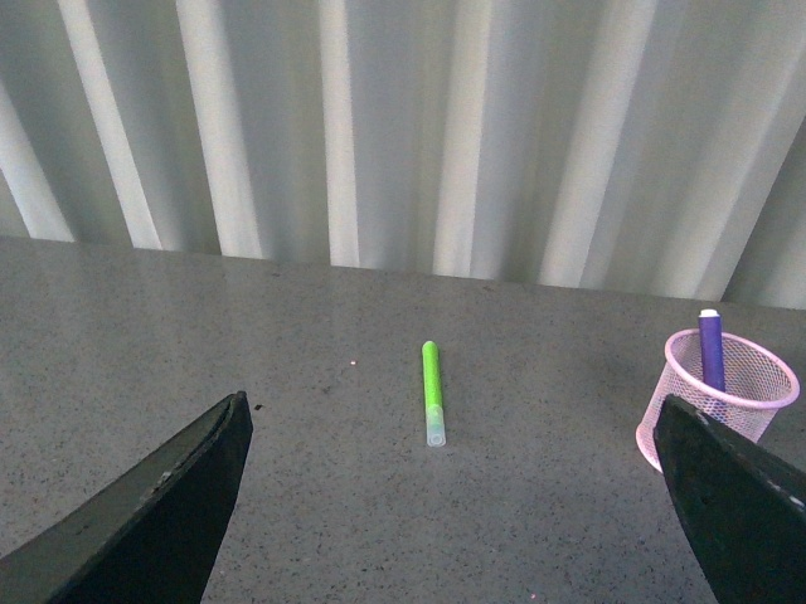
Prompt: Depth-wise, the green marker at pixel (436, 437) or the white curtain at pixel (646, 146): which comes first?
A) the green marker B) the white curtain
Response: A)

